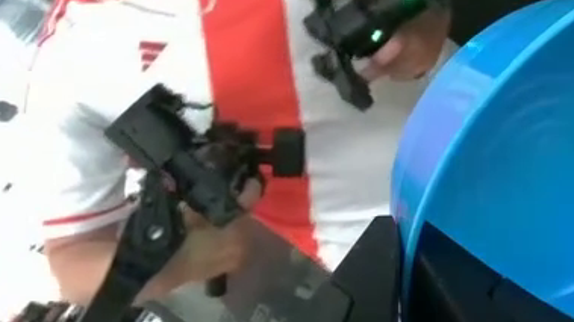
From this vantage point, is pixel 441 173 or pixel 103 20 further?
pixel 103 20

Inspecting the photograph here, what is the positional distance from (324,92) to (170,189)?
0.293 metres

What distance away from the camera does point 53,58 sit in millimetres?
677

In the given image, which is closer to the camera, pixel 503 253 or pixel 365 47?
pixel 503 253

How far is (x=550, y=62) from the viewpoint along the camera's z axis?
12.4 centimetres

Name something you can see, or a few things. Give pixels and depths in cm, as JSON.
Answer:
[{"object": "red-and-white shirt", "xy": [214, 56], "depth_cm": 67.3}]

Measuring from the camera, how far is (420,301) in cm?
8.4

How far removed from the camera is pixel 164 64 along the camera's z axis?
0.674 m

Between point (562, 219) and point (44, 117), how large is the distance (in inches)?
24.29

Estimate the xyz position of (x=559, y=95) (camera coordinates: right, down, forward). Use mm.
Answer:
(78, -19, 131)

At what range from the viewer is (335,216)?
731 mm

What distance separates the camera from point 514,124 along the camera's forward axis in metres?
0.134

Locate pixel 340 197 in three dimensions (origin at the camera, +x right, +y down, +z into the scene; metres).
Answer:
(0.080, 0.053, 0.722)

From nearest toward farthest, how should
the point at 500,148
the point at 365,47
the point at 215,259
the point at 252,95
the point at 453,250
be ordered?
1. the point at 453,250
2. the point at 500,148
3. the point at 365,47
4. the point at 215,259
5. the point at 252,95

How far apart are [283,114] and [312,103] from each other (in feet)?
0.137

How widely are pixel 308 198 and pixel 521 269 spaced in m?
0.577

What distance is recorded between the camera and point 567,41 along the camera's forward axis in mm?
120

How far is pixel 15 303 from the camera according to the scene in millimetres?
2986
